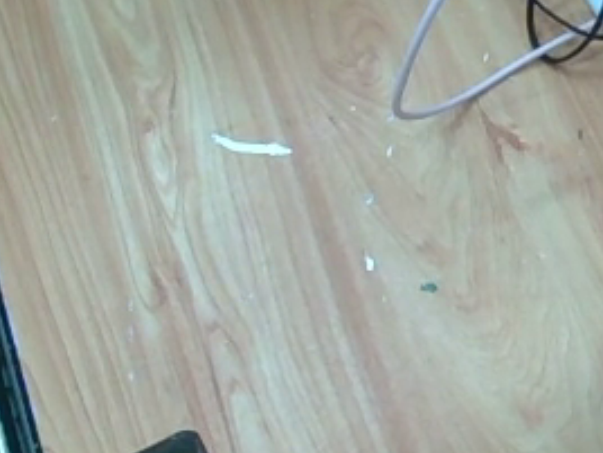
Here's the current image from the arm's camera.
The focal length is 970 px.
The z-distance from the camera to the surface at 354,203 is thirty-eight centimetres.
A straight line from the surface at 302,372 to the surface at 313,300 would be three centimetres long.
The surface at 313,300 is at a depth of thirty-seven centimetres.
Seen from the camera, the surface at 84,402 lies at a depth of thirty-eight centimetres.
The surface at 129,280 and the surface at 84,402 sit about five centimetres from each other.
